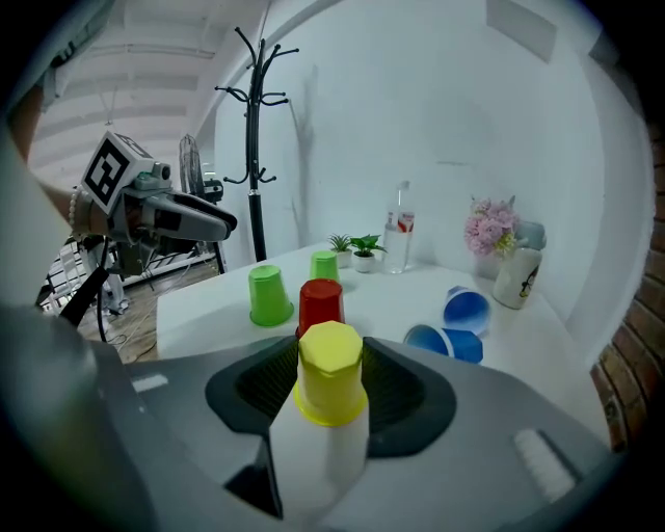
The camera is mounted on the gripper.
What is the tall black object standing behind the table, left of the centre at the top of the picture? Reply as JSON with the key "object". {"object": "coat rack"}
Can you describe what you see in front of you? A gripper holds a yellow cup in front of a white table with green, red and blue cups, small potted plants, a clear bottle and pink flowers, while another gripper and a black coat rack are on the left.
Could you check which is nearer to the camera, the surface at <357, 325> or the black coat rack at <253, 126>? surface at <357, 325>
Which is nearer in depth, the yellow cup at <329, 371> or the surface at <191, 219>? yellow cup at <329, 371>
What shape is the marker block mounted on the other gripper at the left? It is shaped like a cube.
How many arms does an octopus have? An octopus has eight arms.
